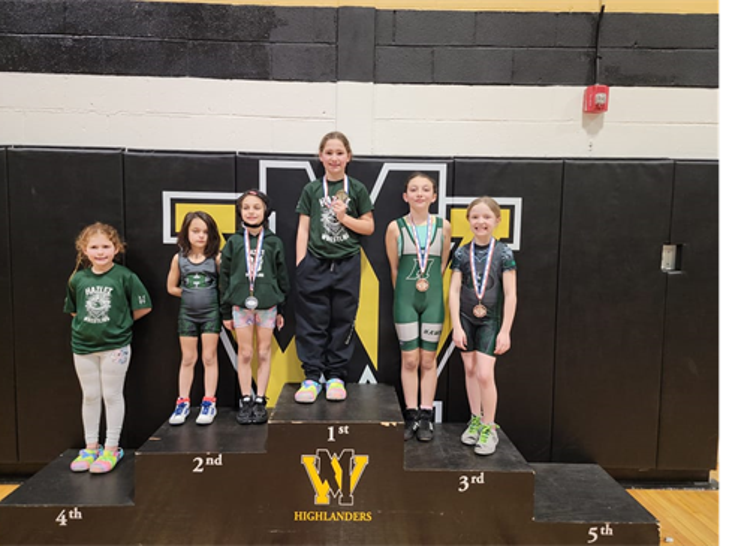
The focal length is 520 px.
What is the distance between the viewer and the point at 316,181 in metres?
3.10

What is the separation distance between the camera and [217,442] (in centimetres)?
279

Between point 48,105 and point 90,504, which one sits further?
point 48,105

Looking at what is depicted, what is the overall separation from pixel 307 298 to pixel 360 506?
119 centimetres

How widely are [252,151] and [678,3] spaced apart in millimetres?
2990

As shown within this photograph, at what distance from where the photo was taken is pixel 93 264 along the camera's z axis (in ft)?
9.75

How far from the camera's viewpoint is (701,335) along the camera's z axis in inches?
137

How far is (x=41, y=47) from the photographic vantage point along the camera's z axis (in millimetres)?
3316

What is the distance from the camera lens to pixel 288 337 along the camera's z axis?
332 centimetres

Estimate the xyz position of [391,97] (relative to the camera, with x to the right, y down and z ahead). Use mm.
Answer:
(178, -1163, 3434)

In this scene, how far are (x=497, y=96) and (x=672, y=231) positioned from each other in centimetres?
144

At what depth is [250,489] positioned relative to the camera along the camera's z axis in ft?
8.75

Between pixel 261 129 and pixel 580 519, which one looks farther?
pixel 261 129

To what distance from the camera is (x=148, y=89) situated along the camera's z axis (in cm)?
337

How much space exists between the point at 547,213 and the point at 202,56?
2463 millimetres

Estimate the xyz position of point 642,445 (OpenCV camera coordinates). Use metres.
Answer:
(1.87, 1.16, 3.51)

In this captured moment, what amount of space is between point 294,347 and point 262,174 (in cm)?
112

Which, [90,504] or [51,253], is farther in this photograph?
[51,253]

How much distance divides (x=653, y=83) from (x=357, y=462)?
10.2 feet

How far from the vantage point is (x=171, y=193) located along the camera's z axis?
320cm

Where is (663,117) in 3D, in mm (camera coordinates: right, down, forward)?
(2019, -1051, 3526)
